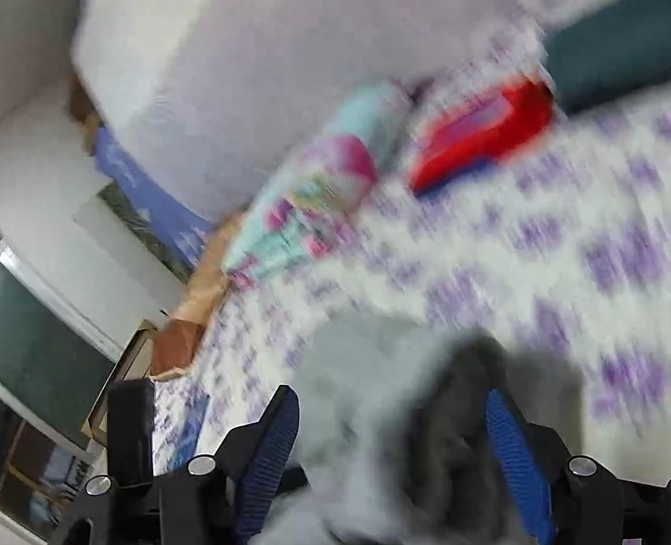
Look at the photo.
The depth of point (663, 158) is 208 mm.
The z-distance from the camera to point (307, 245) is 630 mm.
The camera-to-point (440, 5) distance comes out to 584 mm.
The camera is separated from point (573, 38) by 326 mm.
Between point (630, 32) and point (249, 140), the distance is 989 mm.
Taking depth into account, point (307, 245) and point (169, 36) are 791 mm apart.
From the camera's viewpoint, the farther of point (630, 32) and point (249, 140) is point (249, 140).
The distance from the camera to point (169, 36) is 835 mm.
